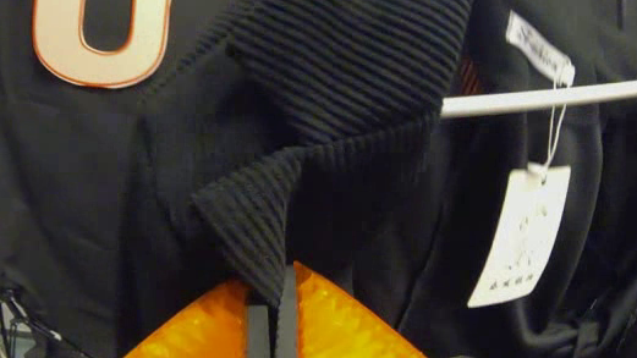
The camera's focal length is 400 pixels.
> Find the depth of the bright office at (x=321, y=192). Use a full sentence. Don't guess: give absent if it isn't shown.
absent
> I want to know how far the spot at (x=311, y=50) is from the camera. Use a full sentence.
From the viewpoint of this photo, the spot at (x=311, y=50) is 0.117 meters away.
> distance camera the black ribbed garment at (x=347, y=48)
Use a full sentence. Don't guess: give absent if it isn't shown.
Looking through the camera, the black ribbed garment at (x=347, y=48) is about 0.117 meters away.
